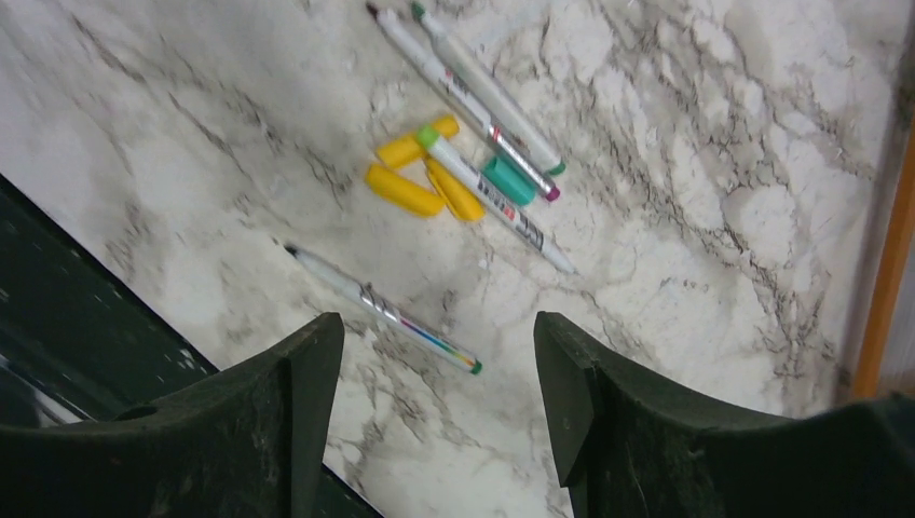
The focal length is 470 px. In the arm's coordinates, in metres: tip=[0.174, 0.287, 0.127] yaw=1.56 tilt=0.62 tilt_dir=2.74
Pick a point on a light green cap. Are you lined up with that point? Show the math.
Light green cap: pixel (427, 135)
Where the gripper would land if it went straight down: (391, 236)
Error right in the picture ≈ 0.016 m
Error up in the picture ≈ 0.053 m
Picture right, in the arm's axes = (cos(yaw), sin(yaw)) = (cos(1.56), sin(1.56)) = (0.011, 1.000)
Picture up, in the arm's axes = (-sin(yaw), cos(yaw)) = (-1.000, 0.011)
Move = error right · picture right + error up · picture up = 0.016 · (0.011, 1.000) + 0.053 · (-1.000, 0.011) = (-0.053, 0.017) m
New position = tip + move = (0.174, 0.287) + (-0.053, 0.017) = (0.121, 0.304) m
Length of the move = √((-0.053)² + 0.017²) = 0.056 m
Lined up (within 0.02 m)? 0.056 ≥ 0.02, so no
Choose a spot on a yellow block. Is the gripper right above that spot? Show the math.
Yellow block: pixel (462, 202)
Where the gripper would land if it went straight down: (391, 236)
Error right in the picture ≈ 0.036 m
Error up in the picture ≈ 0.018 m
Picture right, in the arm's axes = (cos(yaw), sin(yaw)) = (cos(1.56), sin(1.56)) = (0.011, 1.000)
Picture up, in the arm's axes = (-sin(yaw), cos(yaw)) = (-1.000, 0.011)
Move = error right · picture right + error up · picture up = 0.036 · (0.011, 1.000) + 0.018 · (-1.000, 0.011) = (-0.018, 0.036) m
New position = tip + move = (0.174, 0.287) + (-0.018, 0.036) = (0.156, 0.323) m
Length of the move = √((-0.018)² + 0.036²) = 0.040 m
Lined up (within 0.02 m)? 0.040 ≥ 0.02, so no
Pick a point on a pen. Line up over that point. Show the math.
Pen: pixel (351, 288)
Where the gripper would land if it went straight down: (391, 236)
Error right in the picture ≈ -0.024 m
Error up in the picture ≈ -0.025 m
Picture right, in the arm's axes = (cos(yaw), sin(yaw)) = (cos(1.56), sin(1.56)) = (0.011, 1.000)
Picture up, in the arm's axes = (-sin(yaw), cos(yaw)) = (-1.000, 0.011)
Move = error right · picture right + error up · picture up = -0.024 · (0.011, 1.000) + (-0.025) · (-1.000, 0.011) = (0.025, -0.024) m
New position = tip + move = (0.174, 0.287) + (0.025, -0.024) = (0.199, 0.263) m
Length of the move = √(0.025² + (-0.024)²) = 0.035 m
Already lined up (within 0.02 m)? 0.035 ≥ 0.02, so no
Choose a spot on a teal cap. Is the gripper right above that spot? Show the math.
Teal cap: pixel (500, 172)
Where the gripper would land if it went straight down: (391, 236)
Error right in the picture ≈ 0.057 m
Error up in the picture ≈ 0.034 m
Picture right, in the arm's axes = (cos(yaw), sin(yaw)) = (cos(1.56), sin(1.56)) = (0.011, 1.000)
Picture up, in the arm's axes = (-sin(yaw), cos(yaw)) = (-1.000, 0.011)
Move = error right · picture right + error up · picture up = 0.057 · (0.011, 1.000) + 0.034 · (-1.000, 0.011) = (-0.033, 0.057) m
New position = tip + move = (0.174, 0.287) + (-0.033, 0.057) = (0.141, 0.344) m
Length of the move = √((-0.033)² + 0.057²) = 0.066 m
Lined up (within 0.02 m)? 0.066 ≥ 0.02, so no
